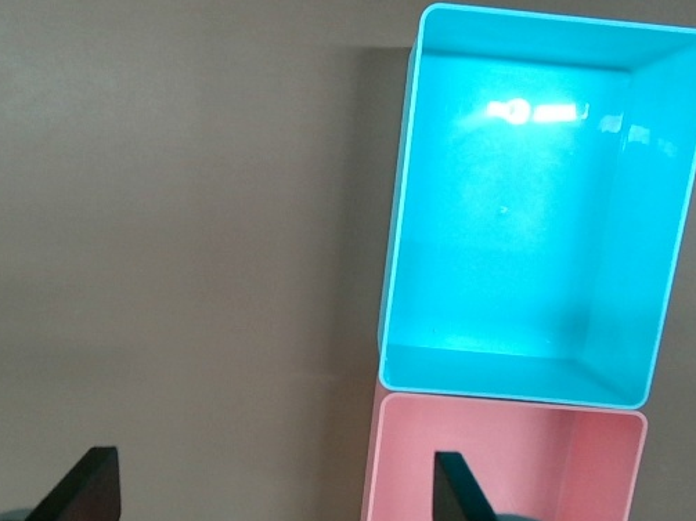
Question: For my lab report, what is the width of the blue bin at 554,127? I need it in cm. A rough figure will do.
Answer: About 24 cm

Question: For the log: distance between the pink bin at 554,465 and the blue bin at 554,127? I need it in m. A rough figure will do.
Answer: About 0.36 m

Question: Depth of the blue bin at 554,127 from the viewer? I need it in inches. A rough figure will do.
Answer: About 21 in

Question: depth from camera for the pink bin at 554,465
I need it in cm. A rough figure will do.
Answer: About 59 cm

